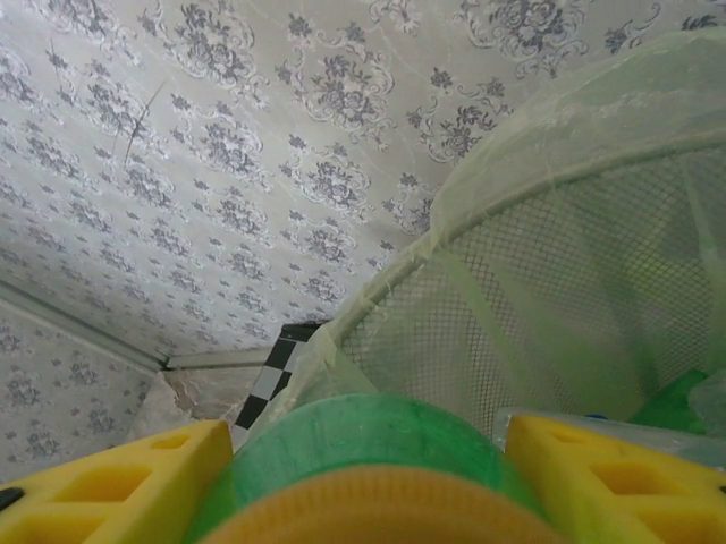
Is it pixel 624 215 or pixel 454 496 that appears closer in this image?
pixel 454 496

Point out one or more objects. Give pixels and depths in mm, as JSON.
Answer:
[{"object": "bin", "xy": [545, 307], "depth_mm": 212}]

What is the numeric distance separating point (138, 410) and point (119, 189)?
53.4 cm

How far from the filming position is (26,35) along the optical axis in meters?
0.294

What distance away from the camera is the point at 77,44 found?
0.954 feet

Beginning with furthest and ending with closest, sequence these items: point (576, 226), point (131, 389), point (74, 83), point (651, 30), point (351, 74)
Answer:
point (131, 389)
point (74, 83)
point (351, 74)
point (651, 30)
point (576, 226)

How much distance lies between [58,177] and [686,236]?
49.6 centimetres

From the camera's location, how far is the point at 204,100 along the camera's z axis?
308 mm

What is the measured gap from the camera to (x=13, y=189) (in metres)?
0.458

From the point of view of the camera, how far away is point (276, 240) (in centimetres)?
43.6

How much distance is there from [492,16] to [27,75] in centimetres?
32.8

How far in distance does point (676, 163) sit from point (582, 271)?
0.204ft

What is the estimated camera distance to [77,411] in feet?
2.367

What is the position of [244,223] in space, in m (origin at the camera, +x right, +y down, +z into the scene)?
(-0.115, -0.047, 0.423)

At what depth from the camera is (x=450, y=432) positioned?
0.256 feet

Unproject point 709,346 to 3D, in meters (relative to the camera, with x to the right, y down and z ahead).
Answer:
(0.168, 0.036, 0.214)

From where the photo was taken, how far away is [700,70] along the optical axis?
13.6 centimetres

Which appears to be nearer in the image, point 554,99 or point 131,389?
point 554,99
